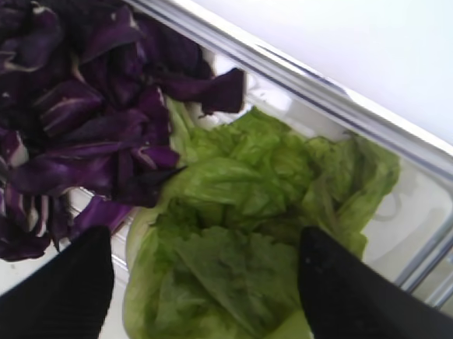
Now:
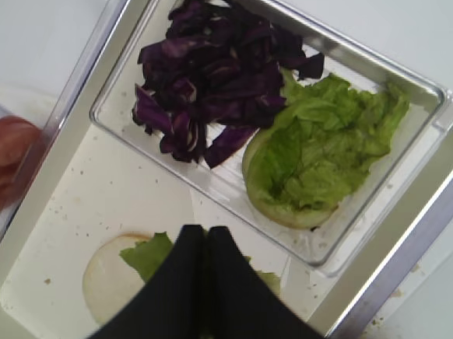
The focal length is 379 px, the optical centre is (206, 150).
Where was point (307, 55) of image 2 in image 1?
[214, 71]
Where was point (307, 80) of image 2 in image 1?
[218, 116]
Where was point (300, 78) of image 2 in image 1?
[204, 112]
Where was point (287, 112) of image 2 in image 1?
[178, 183]
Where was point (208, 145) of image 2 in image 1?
[72, 222]
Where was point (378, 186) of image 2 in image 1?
hidden
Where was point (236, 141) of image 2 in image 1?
[108, 221]
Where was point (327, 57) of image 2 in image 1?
[250, 74]
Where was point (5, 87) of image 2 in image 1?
out of view
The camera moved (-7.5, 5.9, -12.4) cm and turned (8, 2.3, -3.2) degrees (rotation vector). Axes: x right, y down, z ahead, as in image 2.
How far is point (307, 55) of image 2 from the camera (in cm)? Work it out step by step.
Same point in image 1: (214, 71)
Lens distortion: small
With the camera's turn undone = (214, 71) rotated by (-8, -2.3, 3.2) degrees = (202, 125)
Shift in x = 202 - 307 = -105 px
Pixels from centre = 202 - 206 = -4 px
Depth = (focal length * move right - pixels from centre * move ahead) / shift = (379 * (-7.5) - (-4) * (-12.4)) / (-105) = (-2842.5 - 49.6) / (-105) = -2892.1 / (-105) = 27.5 cm
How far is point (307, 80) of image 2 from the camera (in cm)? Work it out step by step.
Same point in image 1: (218, 116)
Lens distortion: small
With the camera's turn undone = (218, 116) rotated by (-8, -2.3, 3.2) degrees = (203, 169)
Shift in x = 203 - 307 = -104 px
Pixels from centre = 203 - 206 = -3 px
Depth = (focal length * move right - pixels from centre * move ahead) / shift = (379 * (-7.5) - (-3) * (-12.4)) / (-104) = (-2842.5 - 37.2) / (-104) = -2879.7 / (-104) = 27.7 cm
